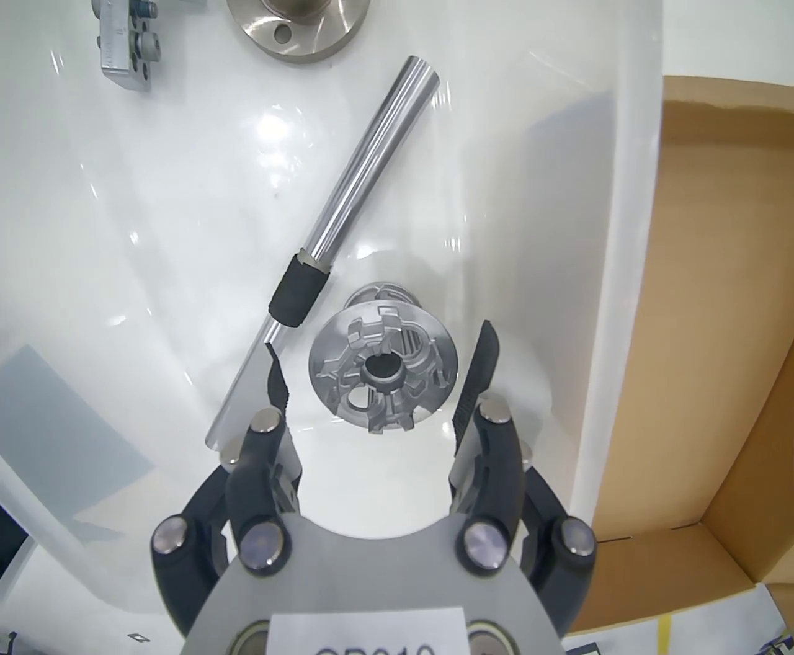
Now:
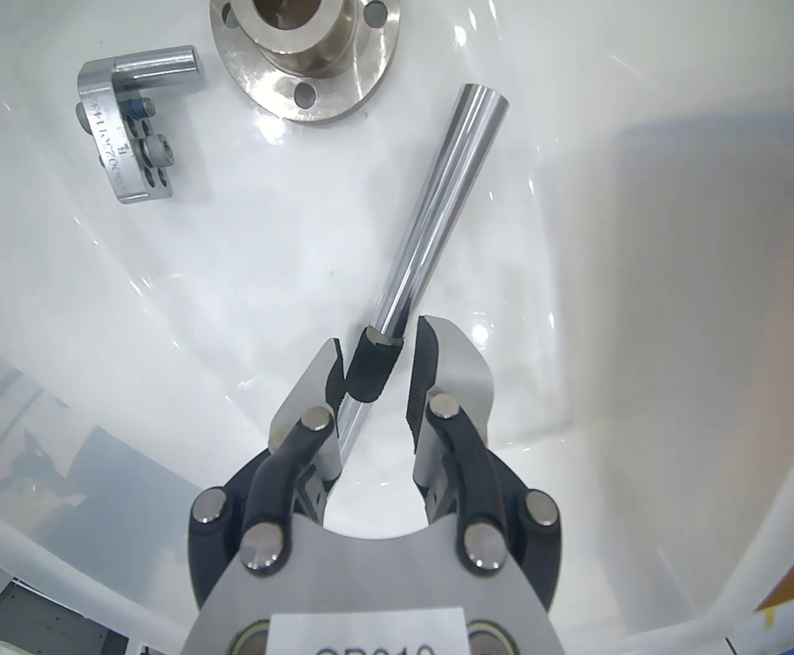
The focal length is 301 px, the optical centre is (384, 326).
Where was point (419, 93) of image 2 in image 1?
[374, 58]
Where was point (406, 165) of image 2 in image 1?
[355, 113]
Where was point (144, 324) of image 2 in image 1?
[89, 209]
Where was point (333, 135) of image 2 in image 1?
[300, 74]
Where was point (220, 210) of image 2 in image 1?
[189, 115]
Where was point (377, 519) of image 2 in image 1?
hidden
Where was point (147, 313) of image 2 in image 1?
[95, 198]
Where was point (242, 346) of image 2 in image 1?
[179, 249]
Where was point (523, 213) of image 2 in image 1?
[445, 175]
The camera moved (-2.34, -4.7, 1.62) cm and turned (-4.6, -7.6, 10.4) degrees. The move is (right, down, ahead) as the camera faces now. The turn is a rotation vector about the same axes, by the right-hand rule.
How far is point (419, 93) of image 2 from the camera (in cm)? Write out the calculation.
In image 1: (374, 58)
Lens distortion: too large to triangulate
Depth: about 10.2 cm
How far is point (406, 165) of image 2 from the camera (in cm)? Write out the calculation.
In image 1: (355, 113)
Lens distortion: too large to triangulate
Depth: about 11.4 cm
